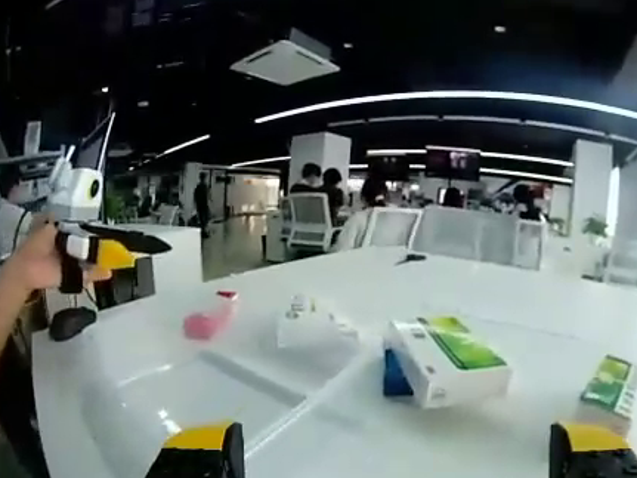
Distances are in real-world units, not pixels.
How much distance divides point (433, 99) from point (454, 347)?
4.831 metres

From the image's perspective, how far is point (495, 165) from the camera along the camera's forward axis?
4885 millimetres

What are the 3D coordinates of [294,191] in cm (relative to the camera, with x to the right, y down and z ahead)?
(-26.7, -51.5, 339.9)

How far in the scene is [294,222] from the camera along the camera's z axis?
3175mm

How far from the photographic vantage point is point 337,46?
3.089 m

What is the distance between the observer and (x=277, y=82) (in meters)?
3.625

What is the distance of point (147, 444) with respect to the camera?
0.190m

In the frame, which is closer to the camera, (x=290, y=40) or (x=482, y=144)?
(x=290, y=40)

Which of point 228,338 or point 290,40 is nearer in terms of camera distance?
point 228,338

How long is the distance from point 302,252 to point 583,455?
3.209 metres

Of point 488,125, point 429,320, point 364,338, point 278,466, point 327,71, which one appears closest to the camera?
point 278,466

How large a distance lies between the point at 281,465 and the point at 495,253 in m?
1.403

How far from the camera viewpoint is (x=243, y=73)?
3.696 meters

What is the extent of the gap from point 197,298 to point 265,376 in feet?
1.069

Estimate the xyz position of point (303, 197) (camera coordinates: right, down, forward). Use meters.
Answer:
(-0.152, -0.405, 3.065)

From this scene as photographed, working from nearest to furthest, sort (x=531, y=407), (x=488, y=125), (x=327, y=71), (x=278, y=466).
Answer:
(x=278, y=466)
(x=531, y=407)
(x=327, y=71)
(x=488, y=125)

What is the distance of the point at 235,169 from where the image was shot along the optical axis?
5432 millimetres

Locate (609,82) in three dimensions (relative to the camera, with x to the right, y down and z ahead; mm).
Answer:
(3056, -2053, 2081)

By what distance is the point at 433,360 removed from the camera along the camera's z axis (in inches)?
8.79

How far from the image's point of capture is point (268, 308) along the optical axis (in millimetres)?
525

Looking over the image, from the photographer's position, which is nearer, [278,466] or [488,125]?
[278,466]

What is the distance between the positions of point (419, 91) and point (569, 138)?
3.104 meters

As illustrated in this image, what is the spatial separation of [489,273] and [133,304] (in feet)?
2.993
